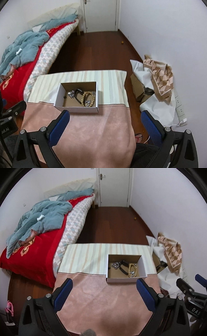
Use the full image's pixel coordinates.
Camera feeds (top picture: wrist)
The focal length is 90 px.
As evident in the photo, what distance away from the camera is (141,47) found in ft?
3.719

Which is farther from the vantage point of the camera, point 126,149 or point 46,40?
point 46,40

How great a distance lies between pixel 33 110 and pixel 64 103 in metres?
0.206

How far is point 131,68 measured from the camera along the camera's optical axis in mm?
1162

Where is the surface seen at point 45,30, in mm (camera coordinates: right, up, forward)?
(-1244, 1144, 1263)

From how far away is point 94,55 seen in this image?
136.0cm

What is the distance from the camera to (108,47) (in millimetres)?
1515

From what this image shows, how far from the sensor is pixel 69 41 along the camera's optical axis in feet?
5.780

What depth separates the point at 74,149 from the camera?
259mm

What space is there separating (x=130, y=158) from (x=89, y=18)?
2.505 m

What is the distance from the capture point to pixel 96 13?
5.290ft

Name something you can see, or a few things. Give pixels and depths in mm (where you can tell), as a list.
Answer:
- bead bracelet (87, 98)
- pink cloth (85, 131): 312 mm
- cardboard box (77, 109): 322 mm
- silver chain (71, 94)

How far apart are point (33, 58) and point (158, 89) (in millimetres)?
1128

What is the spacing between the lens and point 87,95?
410mm

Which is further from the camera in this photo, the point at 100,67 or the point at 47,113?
the point at 100,67

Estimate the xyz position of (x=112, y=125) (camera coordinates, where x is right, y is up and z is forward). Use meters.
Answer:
(0.039, -0.173, 0.326)

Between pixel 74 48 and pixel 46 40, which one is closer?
pixel 46 40

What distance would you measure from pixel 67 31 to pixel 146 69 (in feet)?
3.946
